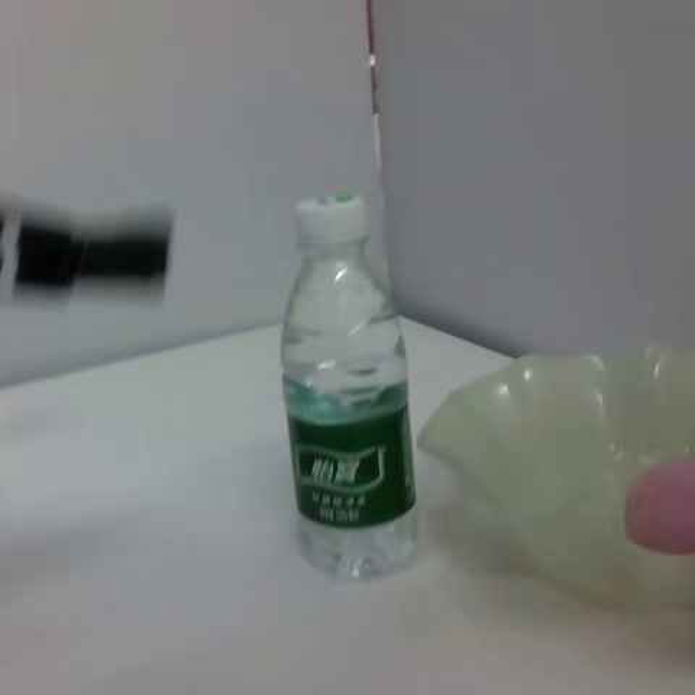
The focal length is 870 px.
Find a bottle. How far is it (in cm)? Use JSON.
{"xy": [352, 387], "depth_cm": 39.4}
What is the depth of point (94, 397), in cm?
72.1
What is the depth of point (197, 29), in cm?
75.4
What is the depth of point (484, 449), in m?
0.464
